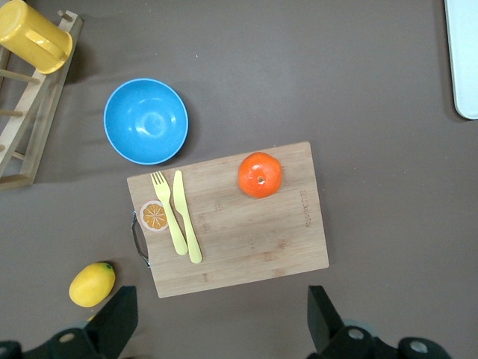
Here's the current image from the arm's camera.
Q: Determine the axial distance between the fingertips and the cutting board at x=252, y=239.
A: 361mm
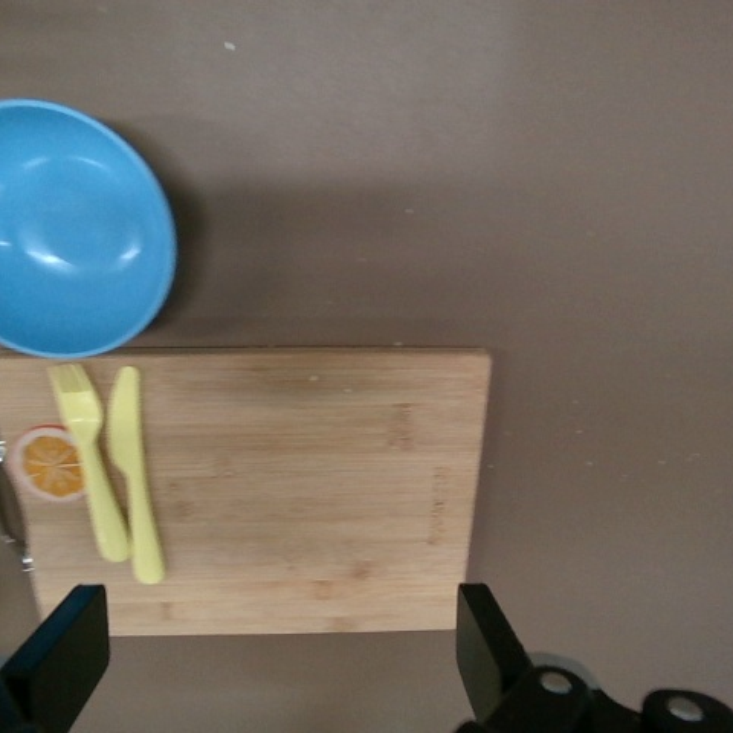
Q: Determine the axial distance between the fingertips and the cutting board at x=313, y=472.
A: 249mm
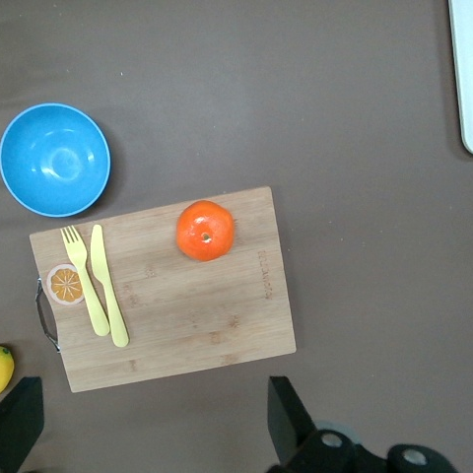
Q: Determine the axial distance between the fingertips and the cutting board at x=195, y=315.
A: 360mm
